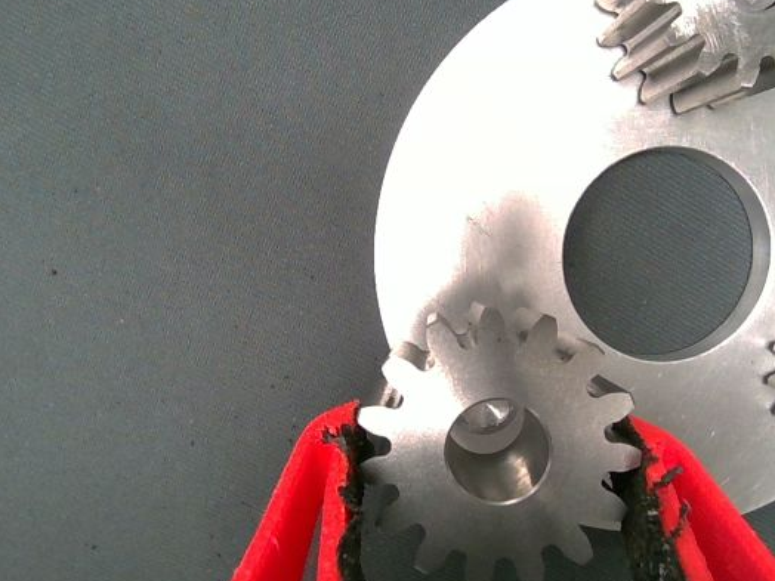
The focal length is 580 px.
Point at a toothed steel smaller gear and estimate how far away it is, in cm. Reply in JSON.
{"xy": [502, 457], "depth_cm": 9.3}
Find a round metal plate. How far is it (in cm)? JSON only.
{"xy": [521, 117], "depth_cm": 13.2}
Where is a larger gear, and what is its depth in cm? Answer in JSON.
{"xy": [722, 11], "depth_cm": 10.6}
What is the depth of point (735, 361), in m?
0.142
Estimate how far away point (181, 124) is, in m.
0.134
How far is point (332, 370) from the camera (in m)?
0.143
